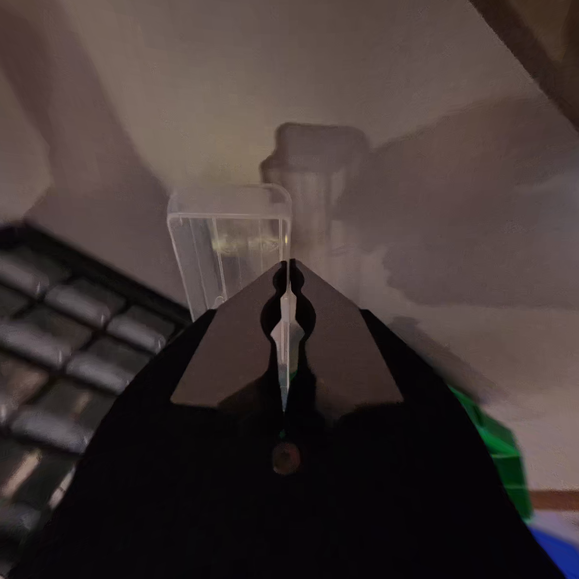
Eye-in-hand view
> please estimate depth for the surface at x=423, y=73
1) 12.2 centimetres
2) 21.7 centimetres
1) 12.2 centimetres
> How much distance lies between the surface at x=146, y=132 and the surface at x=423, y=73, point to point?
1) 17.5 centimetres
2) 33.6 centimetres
1) 17.5 centimetres
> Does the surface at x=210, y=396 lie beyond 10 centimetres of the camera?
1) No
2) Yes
1) No
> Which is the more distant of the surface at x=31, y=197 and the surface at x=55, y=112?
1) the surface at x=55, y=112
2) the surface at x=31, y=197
2) the surface at x=31, y=197
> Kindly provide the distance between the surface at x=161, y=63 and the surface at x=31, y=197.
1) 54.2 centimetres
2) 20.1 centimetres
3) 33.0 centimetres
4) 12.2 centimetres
2) 20.1 centimetres
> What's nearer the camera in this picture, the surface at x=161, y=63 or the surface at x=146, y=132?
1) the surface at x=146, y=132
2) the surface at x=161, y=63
2) the surface at x=161, y=63
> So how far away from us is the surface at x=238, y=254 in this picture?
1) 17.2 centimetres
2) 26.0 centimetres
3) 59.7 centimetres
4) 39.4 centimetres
1) 17.2 centimetres
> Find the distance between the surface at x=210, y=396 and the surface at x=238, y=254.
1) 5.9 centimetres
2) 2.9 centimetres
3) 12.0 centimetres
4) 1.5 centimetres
3) 12.0 centimetres
